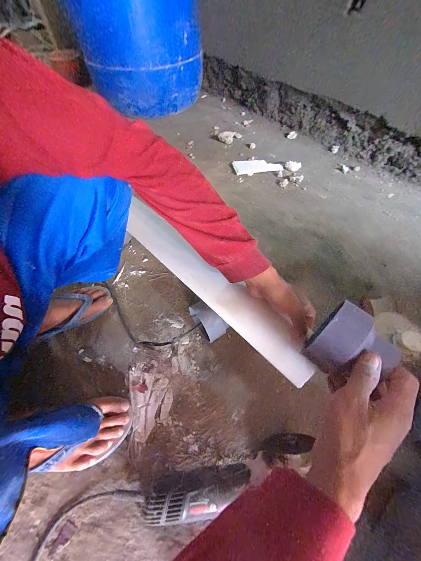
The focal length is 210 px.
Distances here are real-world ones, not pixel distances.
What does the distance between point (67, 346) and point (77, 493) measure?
27.5cm

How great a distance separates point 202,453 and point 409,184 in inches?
50.06

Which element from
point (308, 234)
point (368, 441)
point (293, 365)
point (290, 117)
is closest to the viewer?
point (368, 441)

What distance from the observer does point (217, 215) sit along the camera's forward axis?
0.286 meters

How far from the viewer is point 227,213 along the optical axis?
0.970 feet

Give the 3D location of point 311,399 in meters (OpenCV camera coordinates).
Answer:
(0.203, 0.239, 0.420)

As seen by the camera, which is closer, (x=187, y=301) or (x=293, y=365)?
(x=293, y=365)

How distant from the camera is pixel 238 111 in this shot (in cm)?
138.8

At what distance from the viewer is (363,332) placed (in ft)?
0.762

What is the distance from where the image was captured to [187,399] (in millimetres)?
448

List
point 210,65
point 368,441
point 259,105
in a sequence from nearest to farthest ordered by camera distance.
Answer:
point 368,441 → point 259,105 → point 210,65

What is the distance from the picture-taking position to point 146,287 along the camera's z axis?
0.625 meters

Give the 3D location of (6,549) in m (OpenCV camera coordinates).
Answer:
(-0.307, 0.405, 0.315)

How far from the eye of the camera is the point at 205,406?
1.450 ft

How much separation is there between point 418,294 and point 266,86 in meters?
1.371

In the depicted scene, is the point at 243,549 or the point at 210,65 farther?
the point at 210,65

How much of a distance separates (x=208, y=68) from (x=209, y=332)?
2.030m

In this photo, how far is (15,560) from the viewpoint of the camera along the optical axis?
1.016 feet

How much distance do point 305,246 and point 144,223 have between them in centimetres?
51.8

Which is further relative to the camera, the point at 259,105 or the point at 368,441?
the point at 259,105

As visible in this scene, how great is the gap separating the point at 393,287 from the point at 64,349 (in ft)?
2.924

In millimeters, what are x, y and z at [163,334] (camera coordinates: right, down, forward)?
(-120, 137, 533)

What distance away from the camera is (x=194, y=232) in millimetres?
302
